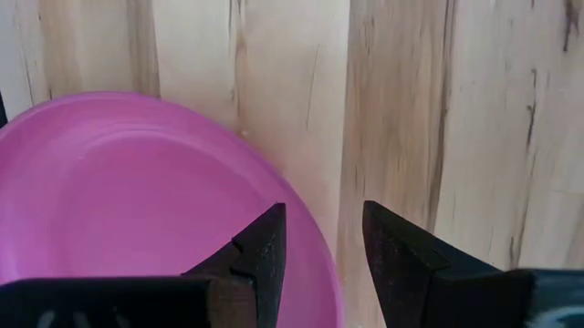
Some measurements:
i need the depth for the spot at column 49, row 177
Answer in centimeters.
around 14.9 centimeters
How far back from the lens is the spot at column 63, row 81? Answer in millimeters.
around 151 millimeters
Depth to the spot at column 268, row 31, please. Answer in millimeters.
around 127 millimeters
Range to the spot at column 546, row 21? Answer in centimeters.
around 10.9 centimeters
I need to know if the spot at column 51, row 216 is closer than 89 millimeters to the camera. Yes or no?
no
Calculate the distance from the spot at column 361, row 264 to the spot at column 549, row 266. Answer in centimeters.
around 8.3 centimeters
